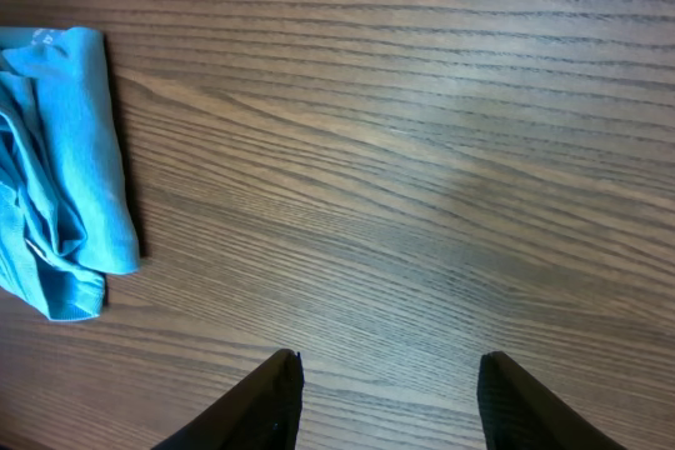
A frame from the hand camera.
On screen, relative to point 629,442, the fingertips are higher.
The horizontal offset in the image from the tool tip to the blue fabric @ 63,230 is 21.4 centimeters left.
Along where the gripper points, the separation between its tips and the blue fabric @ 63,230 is 16.4 centimeters.
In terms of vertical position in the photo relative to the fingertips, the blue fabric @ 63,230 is further up.
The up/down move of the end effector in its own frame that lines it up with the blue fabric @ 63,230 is 4.2 centimeters down.
